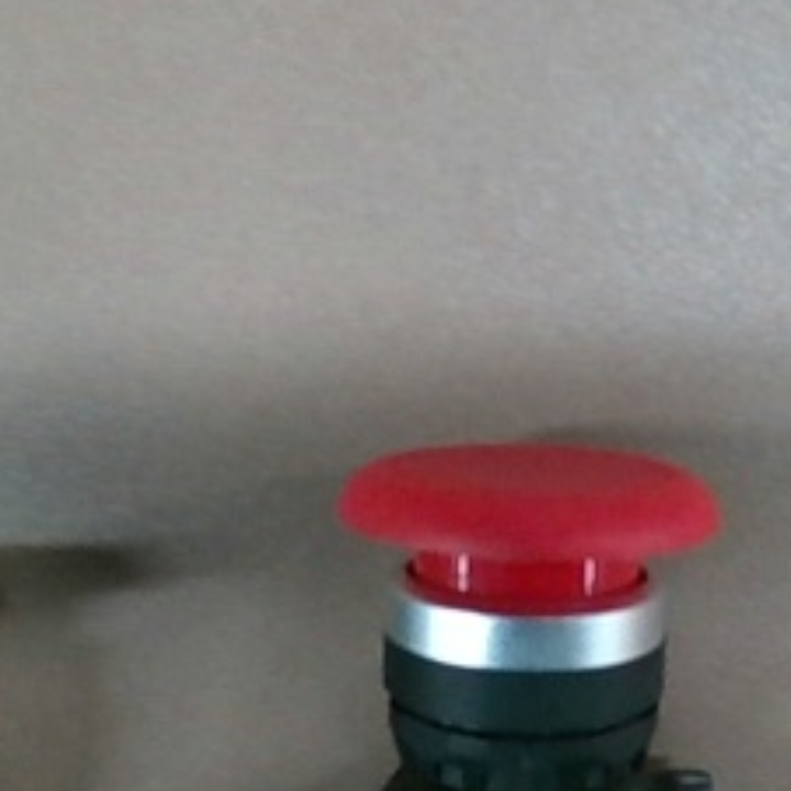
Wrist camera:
**Depth reading at the small red-capped push button? Report lengths in centimeters. Roughly is fine.**
13

**I'm curious how long the small red-capped push button is. Report lengths in centimeters. Roughly is fine.**
4

